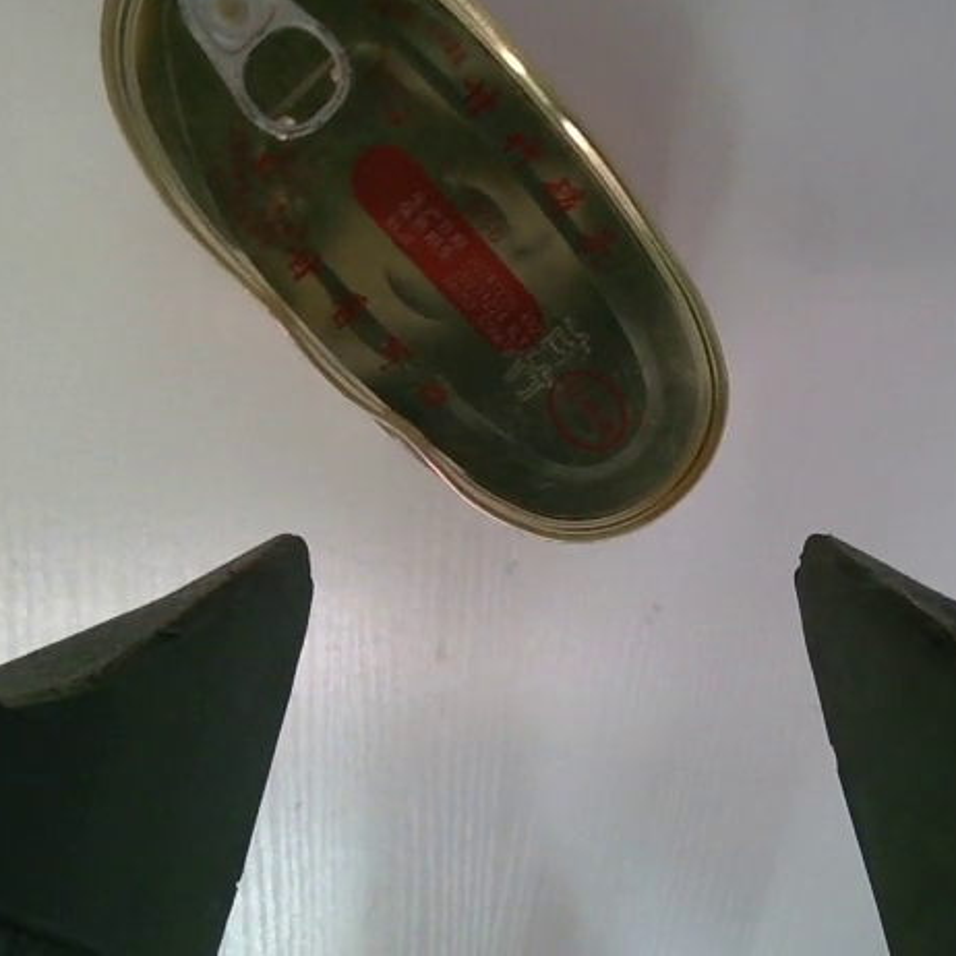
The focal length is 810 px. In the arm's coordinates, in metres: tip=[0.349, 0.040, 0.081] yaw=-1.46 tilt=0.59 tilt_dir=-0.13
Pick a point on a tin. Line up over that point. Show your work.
Tin: pixel (334, 118)
Where the gripper would land: (529, 487)
Offset right in the picture ≈ -0.036 m
Offset up in the picture ≈ 0.076 m
Picture right, in the arm's axes = (cos(yaw), sin(yaw)) = (cos(-1.46), sin(-1.46)) = (0.111, -0.994)
Picture up, in the arm's axes = (-sin(yaw), cos(yaw)) = (0.994, 0.111)
Move = offset right × picture right + offset up × picture up = -0.036 × (0.111, -0.994) + 0.076 × (0.994, 0.111) = (0.072, 0.044) m
New position = tip + move = (0.349, 0.040) + (0.072, 0.044) = (0.421, 0.084) m
Length of the move = √(0.072² + 0.044²) = 0.084 m
Lined up before the move (within 0.02 m)? 0.084 ≥ 0.02, so no
